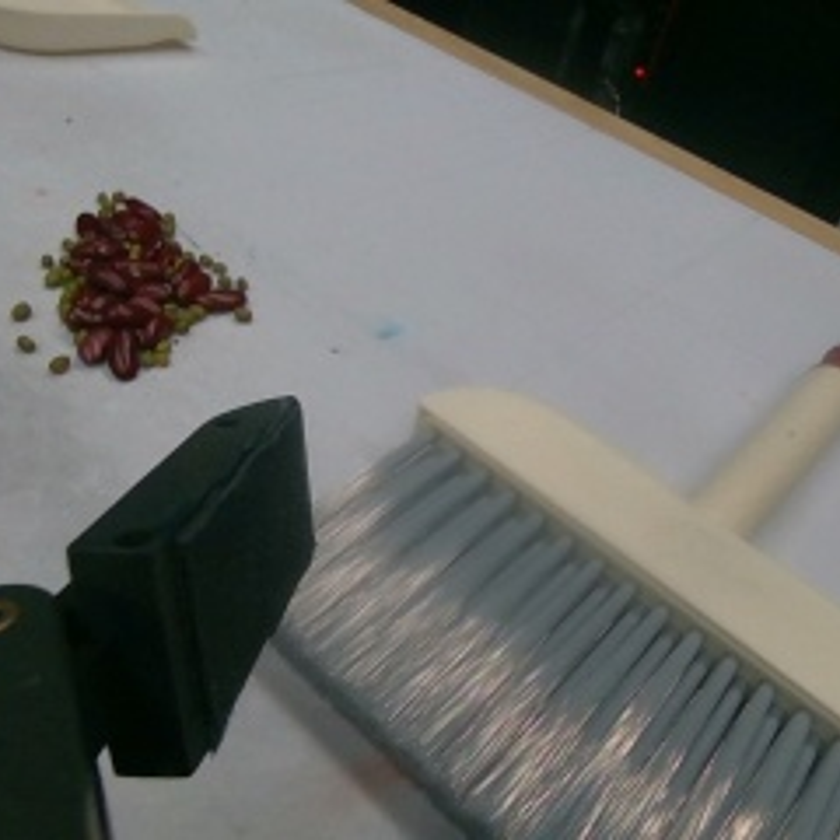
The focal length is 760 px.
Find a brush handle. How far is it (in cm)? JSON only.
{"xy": [768, 463], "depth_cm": 25.2}
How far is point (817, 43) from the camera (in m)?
1.566
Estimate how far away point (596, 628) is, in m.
0.179
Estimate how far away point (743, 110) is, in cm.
172.8
